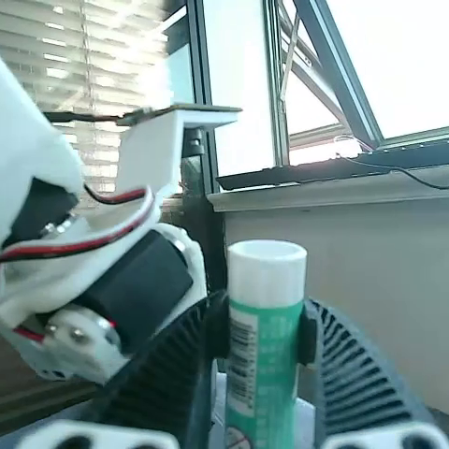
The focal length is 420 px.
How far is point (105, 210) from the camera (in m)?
0.141
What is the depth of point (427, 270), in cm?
47.5
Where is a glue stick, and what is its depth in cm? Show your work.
Location: (267, 268)
Endpoints: (230, 344), (297, 345)
Size in pixels = √((297 − 230)² + (345 − 344)²) = 67 px
True size ≈ 1.8 cm
Distance from the camera = focal length × true size ÷ size in pixels = 420 × 1.8 ÷ 67 = 11.3 cm
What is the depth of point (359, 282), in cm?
54.9
